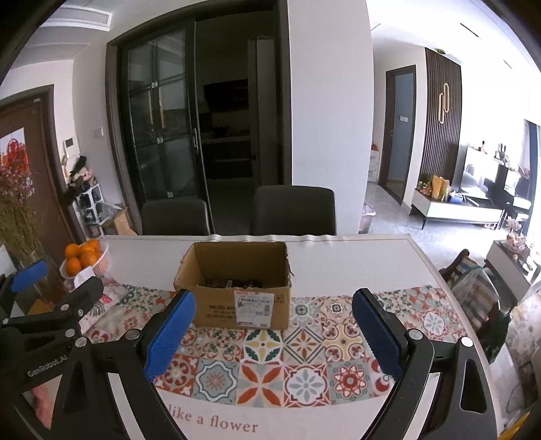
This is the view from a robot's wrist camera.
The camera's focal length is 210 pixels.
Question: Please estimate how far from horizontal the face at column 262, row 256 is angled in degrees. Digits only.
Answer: 89

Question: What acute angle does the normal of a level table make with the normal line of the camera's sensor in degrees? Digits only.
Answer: 61

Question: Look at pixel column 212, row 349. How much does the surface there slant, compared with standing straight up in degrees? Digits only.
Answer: 88

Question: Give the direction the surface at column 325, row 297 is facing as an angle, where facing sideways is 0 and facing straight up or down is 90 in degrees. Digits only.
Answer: 90

